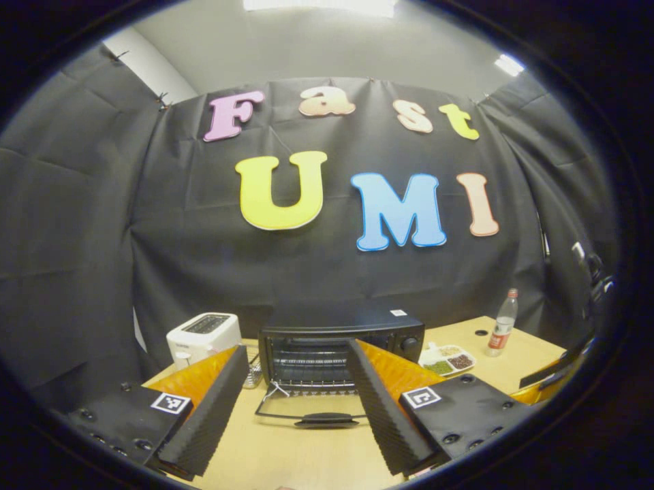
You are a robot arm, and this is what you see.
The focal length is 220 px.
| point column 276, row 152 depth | 801 millimeters |
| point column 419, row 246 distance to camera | 770 millimeters |
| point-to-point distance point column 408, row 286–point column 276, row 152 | 777 millimeters |
